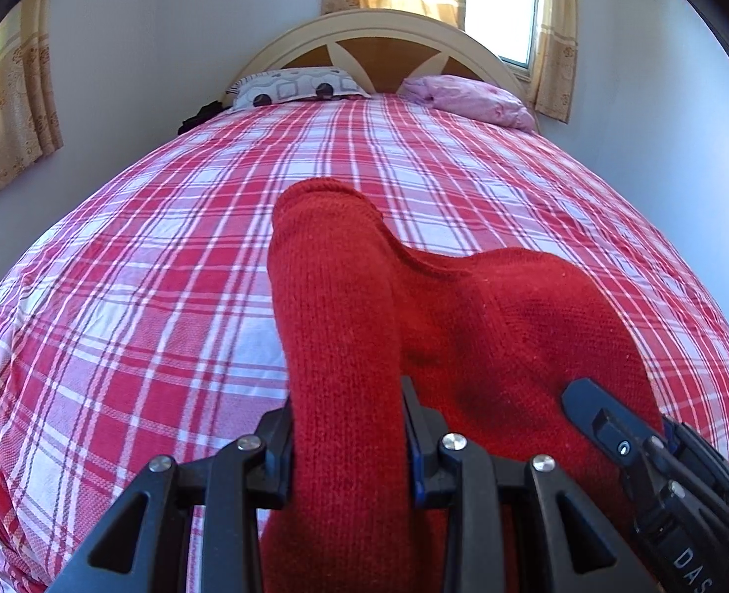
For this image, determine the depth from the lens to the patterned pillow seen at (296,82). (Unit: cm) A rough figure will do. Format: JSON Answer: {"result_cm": 103}
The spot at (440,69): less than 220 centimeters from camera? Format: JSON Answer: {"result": true}
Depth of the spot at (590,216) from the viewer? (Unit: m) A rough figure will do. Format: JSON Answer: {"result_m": 0.46}
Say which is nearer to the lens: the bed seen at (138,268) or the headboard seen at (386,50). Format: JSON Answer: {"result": "bed"}
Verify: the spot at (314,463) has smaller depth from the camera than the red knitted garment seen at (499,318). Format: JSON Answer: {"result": true}
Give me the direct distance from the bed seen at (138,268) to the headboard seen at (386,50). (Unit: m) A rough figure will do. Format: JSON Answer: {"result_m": 1.66}
